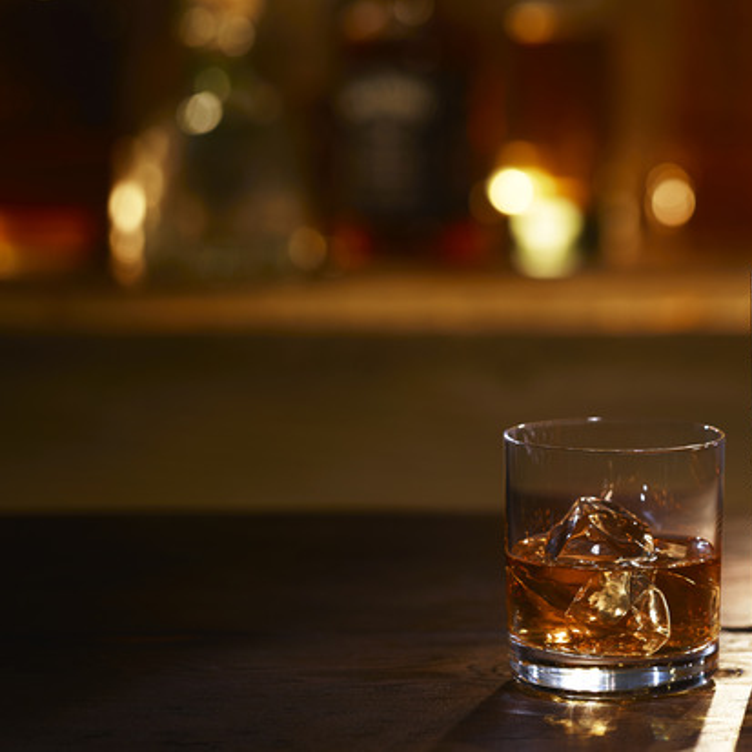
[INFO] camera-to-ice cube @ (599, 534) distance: 107.6 cm
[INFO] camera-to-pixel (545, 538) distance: 108.8 cm
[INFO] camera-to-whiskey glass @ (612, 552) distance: 107.4 cm
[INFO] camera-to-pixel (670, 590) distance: 107.9 cm
